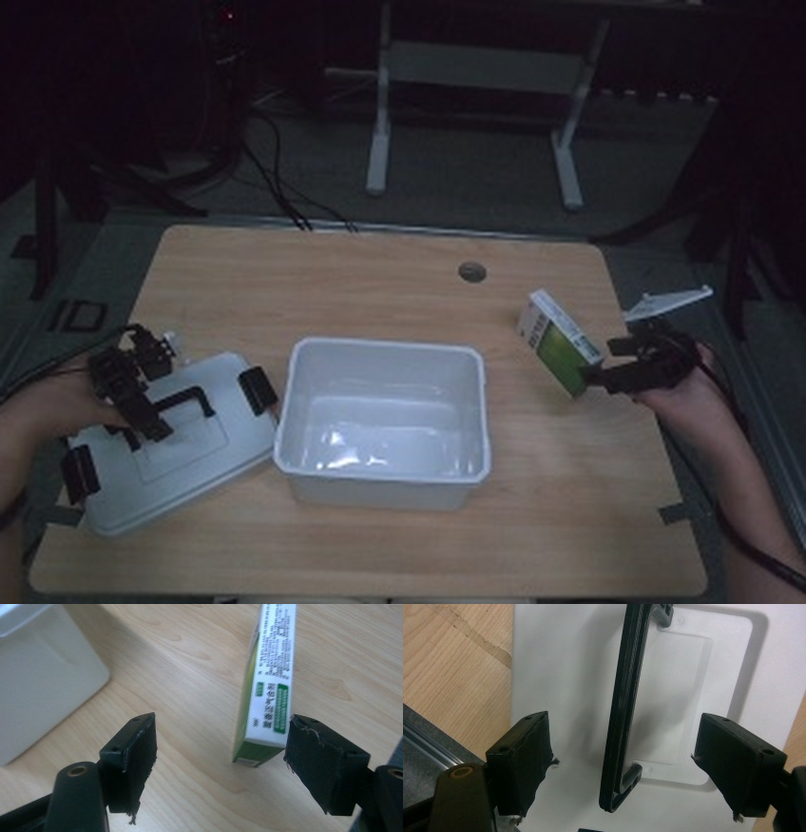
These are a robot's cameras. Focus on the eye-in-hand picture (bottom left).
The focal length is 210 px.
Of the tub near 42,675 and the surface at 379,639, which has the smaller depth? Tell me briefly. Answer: The tub near 42,675, I think.
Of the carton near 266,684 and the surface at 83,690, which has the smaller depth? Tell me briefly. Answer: The carton near 266,684, I think.
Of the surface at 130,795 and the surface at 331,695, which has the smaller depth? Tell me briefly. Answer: The surface at 130,795, I think.
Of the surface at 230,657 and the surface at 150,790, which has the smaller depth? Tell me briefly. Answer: The surface at 150,790, I think.
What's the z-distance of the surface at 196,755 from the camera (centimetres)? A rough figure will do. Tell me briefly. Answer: I'd say 22 centimetres.
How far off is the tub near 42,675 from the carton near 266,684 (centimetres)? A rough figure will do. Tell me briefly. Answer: The distance is about 19 centimetres.
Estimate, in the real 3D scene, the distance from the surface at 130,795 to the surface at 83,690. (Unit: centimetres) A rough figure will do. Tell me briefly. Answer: About 20 centimetres, straight-line.
